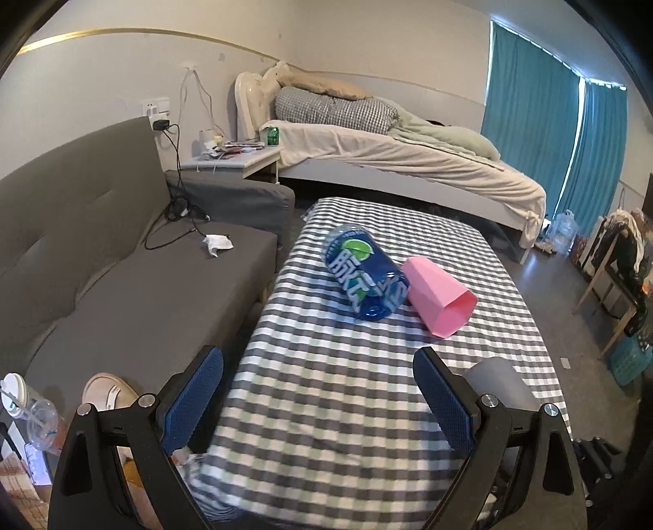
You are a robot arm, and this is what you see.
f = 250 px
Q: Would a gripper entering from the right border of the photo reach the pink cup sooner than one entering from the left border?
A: yes
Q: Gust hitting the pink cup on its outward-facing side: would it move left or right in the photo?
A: left
